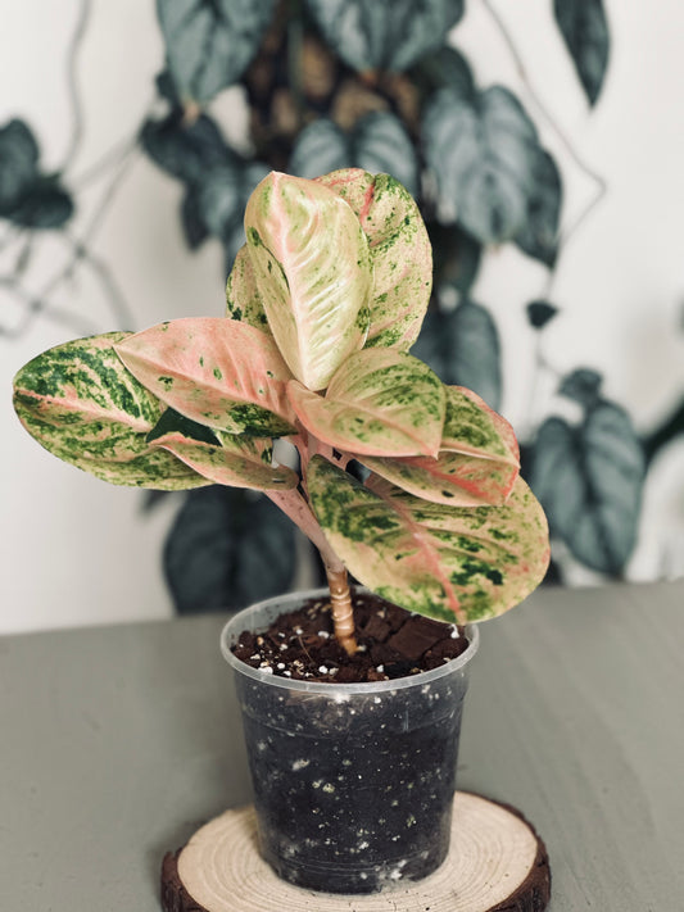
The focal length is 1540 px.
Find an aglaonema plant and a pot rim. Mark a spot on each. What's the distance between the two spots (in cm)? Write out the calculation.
Aglaonema plant: at (315, 400), depth ≈ 68.7 cm
Pot rim: at (331, 686), depth ≈ 72.2 cm
Difference across the image ≈ 13.3 cm
Depth difference = 72.2 - 68.7 = 3.5 cm
Straight-line distance = √(difference across the image² + depth difference²) = √(13.3² + 3.5²) = 13.8 cm
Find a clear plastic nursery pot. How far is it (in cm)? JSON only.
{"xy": [349, 767], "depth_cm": 73.4}
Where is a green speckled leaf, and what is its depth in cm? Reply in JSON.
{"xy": [433, 544], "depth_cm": 67.3}
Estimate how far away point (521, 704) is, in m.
1.031
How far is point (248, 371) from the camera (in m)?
0.716
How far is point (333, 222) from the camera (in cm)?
68.3
